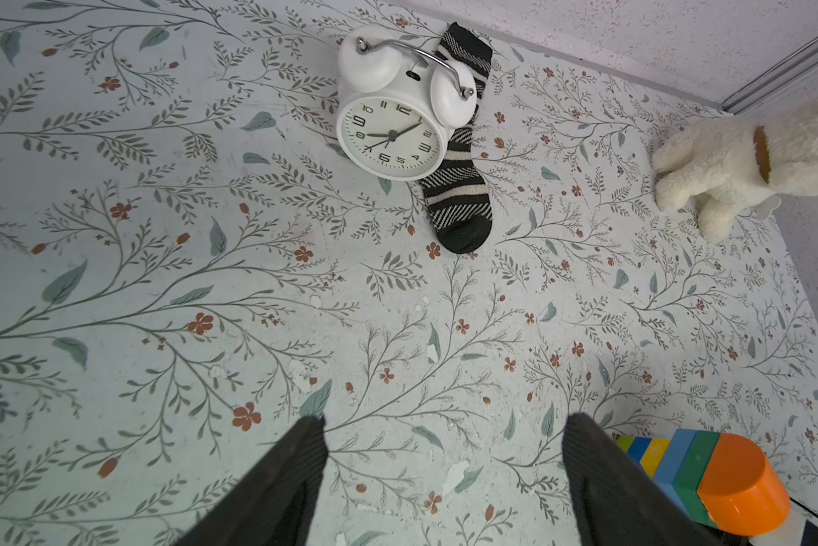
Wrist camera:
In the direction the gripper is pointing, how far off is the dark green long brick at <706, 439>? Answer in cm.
Approx. 13.0 centimeters
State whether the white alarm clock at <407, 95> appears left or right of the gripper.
Left
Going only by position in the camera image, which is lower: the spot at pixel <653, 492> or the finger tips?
The spot at pixel <653, 492>
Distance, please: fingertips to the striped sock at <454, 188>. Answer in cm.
Approx. 30.0 centimeters
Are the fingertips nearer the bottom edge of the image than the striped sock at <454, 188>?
Yes
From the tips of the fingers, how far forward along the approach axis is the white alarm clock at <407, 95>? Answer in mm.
Approx. 225 millimeters
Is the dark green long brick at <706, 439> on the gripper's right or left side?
Right
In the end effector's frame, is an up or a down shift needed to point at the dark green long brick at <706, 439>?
Down
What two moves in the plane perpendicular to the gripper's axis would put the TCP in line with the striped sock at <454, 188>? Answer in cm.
0.1 centimeters to the right and 3.2 centimeters down
